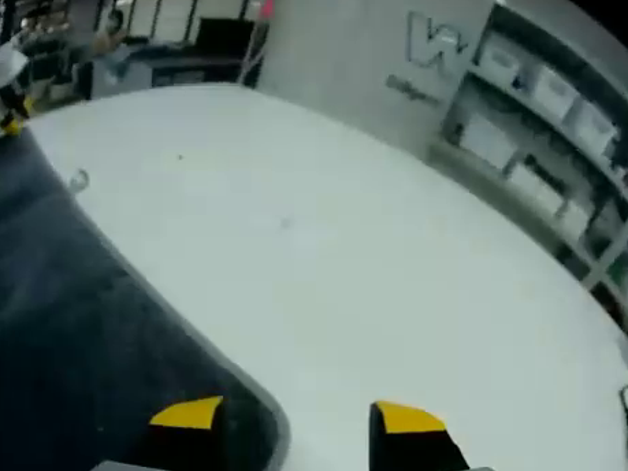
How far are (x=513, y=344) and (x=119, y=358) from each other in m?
0.41

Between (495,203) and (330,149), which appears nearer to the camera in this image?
(330,149)

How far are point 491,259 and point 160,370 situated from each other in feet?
1.65

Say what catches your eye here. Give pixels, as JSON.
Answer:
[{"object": "dark cloth", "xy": [26, 327]}]

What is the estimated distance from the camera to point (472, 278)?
0.36m

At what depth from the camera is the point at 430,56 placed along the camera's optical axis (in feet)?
6.32

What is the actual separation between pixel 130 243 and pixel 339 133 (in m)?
0.60

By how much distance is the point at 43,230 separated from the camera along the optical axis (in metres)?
0.20

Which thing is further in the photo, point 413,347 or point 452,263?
point 452,263

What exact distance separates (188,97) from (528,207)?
203.7cm

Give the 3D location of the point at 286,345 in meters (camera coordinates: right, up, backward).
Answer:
(-0.019, -0.080, -0.201)

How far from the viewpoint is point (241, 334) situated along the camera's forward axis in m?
0.20

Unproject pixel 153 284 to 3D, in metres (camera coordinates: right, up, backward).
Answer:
(-0.128, -0.037, -0.205)

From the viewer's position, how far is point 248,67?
92.51 inches

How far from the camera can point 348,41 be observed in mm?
2131

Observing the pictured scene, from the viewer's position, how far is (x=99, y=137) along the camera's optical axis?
38.5cm

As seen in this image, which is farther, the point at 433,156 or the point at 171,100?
the point at 433,156

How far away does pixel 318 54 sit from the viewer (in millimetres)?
2271
